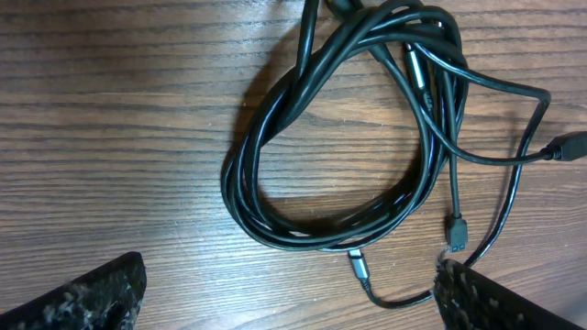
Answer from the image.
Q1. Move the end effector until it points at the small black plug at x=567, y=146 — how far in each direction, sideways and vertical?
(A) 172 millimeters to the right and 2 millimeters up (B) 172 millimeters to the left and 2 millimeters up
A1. A

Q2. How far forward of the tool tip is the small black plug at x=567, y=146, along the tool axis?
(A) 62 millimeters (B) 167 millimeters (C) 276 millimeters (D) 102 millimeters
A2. D

